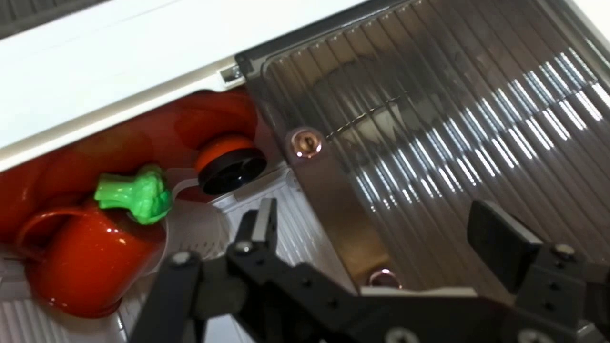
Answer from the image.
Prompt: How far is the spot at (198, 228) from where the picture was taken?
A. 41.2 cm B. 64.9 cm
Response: A. 41.2 cm

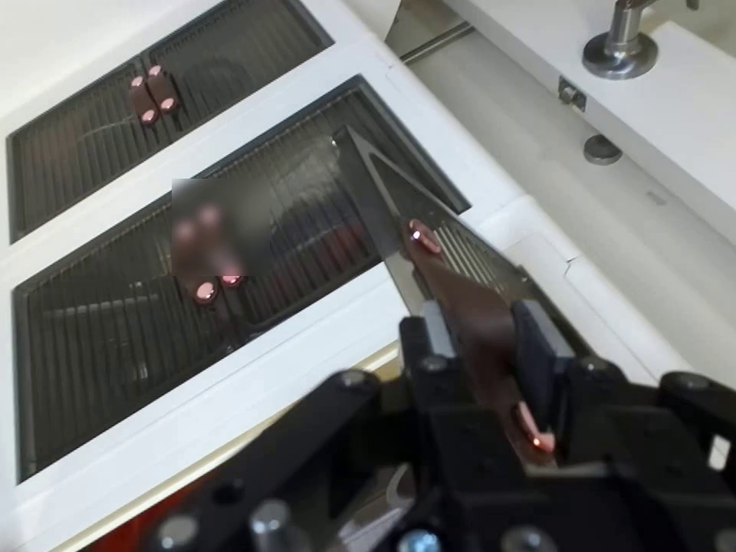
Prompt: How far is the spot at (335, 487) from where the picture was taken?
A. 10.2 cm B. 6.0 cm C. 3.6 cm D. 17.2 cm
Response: A. 10.2 cm

